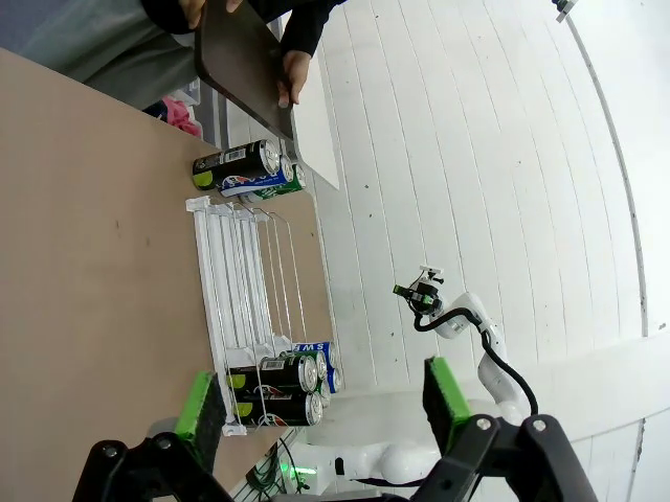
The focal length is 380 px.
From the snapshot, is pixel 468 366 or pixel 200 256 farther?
pixel 468 366

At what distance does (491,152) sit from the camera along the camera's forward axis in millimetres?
2001

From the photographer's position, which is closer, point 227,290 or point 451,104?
point 227,290

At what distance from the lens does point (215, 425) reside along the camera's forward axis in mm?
129

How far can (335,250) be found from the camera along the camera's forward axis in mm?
2191

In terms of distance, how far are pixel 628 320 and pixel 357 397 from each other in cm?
171.7

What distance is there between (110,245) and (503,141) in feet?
6.965

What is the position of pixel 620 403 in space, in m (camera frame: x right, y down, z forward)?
(1.712, 0.886, 1.674)

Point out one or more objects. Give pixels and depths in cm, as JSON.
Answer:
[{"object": "rack", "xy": [246, 283], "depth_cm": 69.2}]

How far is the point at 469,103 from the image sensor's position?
6.692 ft

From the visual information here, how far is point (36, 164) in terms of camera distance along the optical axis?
287mm

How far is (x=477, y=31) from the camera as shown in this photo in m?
2.031

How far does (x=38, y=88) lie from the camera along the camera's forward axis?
0.282 metres

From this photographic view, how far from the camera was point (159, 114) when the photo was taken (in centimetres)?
150.8

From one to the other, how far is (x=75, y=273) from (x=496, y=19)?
8.725 ft

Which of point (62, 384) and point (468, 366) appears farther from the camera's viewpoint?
point (468, 366)

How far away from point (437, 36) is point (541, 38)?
0.719 meters

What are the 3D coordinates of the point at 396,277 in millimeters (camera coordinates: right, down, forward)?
(350, 127, 2109)
